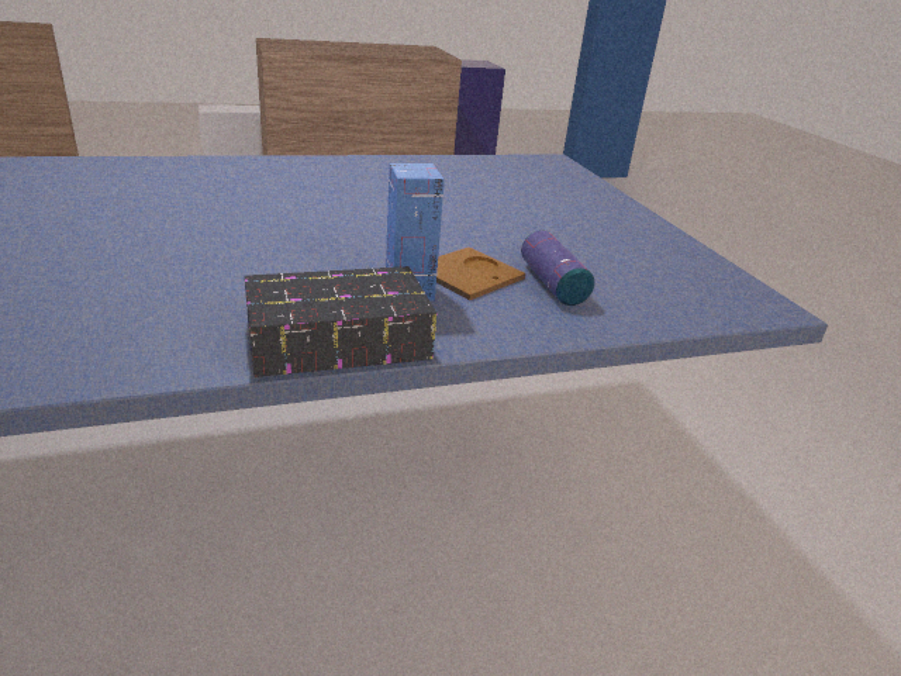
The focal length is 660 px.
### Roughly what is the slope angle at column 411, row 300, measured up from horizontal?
0°.

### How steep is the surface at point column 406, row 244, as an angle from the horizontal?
90°.

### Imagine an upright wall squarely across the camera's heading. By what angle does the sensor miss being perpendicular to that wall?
59°.

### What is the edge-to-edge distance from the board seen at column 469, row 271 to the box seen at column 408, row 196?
0.007 m.

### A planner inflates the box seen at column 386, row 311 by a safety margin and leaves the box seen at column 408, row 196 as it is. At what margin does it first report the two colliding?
0.020 m.

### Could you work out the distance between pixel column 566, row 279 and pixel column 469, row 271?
0.141 m.

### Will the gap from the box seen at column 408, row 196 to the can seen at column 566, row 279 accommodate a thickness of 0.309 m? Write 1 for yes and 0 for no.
0

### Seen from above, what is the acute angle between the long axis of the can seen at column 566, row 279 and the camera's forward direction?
18°.

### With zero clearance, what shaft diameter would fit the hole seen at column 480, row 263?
0.048 m.

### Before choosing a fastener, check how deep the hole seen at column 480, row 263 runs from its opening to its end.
0.006 m.

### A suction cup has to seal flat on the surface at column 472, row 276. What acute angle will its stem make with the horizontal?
86°.

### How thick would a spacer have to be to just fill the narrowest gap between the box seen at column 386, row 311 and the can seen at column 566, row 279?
0.188 m.

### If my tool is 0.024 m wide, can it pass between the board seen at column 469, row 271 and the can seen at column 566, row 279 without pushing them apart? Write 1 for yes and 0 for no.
0

